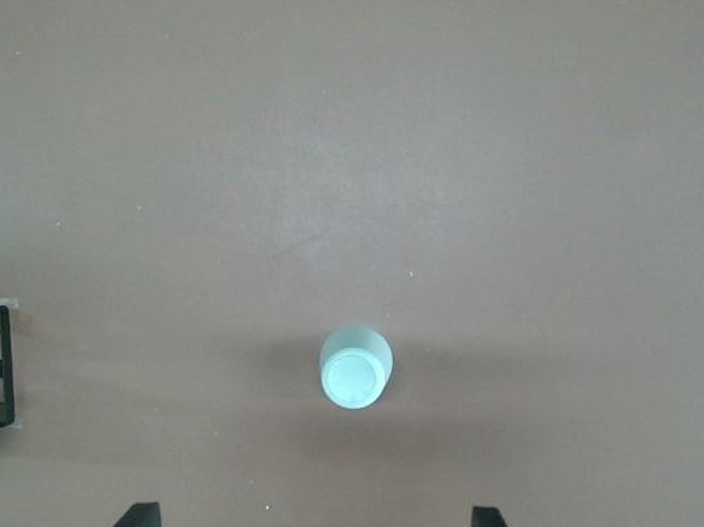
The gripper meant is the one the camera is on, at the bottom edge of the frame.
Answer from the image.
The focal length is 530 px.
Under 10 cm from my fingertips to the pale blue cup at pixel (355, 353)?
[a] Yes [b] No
b
